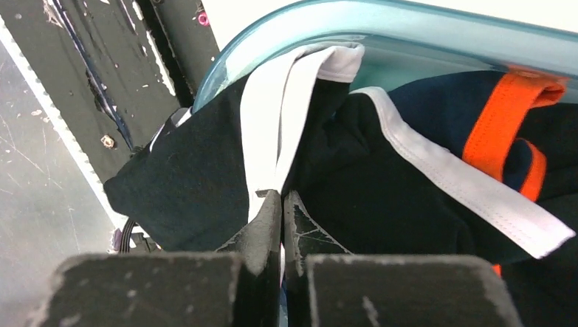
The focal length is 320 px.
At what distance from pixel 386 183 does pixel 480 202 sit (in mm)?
44

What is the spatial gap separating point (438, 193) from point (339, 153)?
5.3 cm

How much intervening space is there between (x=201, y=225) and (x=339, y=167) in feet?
0.247

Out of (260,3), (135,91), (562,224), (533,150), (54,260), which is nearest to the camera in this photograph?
(562,224)

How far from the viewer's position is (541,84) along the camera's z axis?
0.487ft

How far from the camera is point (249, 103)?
13.7 cm

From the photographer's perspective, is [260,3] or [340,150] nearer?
[340,150]

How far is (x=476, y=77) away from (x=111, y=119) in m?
0.262

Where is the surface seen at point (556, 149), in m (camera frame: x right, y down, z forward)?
(0.140, -0.007, 0.167)

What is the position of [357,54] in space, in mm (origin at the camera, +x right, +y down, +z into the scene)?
(30, -48, 139)

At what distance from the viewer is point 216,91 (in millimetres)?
148

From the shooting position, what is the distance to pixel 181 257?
0.113ft

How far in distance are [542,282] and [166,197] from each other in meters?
0.206

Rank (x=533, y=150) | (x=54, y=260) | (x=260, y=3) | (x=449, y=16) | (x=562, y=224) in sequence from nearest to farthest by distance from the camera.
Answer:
(x=449, y=16) < (x=562, y=224) < (x=533, y=150) < (x=260, y=3) < (x=54, y=260)

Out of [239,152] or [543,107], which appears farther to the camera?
[543,107]

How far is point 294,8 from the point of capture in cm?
12.8

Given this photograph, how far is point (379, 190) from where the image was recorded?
0.158 meters

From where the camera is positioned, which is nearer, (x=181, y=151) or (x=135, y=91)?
(x=181, y=151)

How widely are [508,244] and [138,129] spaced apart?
26.2 centimetres

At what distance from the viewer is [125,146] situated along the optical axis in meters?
0.270

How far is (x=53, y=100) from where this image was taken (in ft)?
0.868

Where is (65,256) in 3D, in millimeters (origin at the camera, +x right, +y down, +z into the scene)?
(-257, 107, 362)

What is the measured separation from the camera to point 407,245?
154mm
